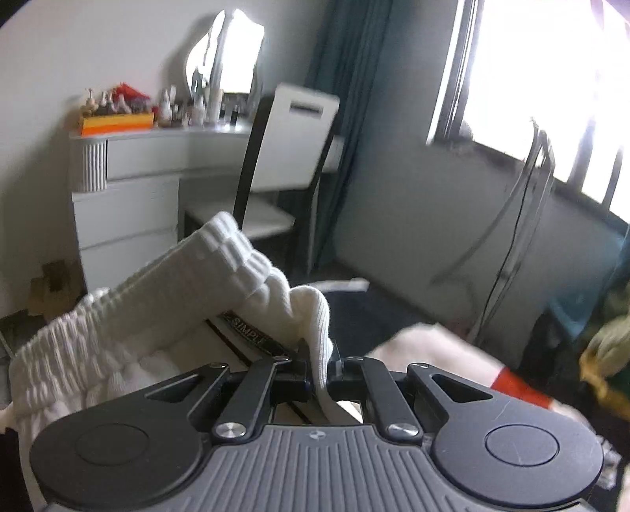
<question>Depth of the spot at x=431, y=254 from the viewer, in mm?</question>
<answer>1317mm</answer>
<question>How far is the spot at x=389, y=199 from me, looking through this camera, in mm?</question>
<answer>1405mm</answer>
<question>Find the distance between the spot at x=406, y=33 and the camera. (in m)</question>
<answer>1.049m</answer>
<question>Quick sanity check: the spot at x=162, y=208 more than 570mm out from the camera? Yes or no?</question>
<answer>yes</answer>
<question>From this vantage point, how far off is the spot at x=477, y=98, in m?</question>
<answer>1.103m</answer>
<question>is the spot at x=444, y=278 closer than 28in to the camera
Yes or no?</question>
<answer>no</answer>
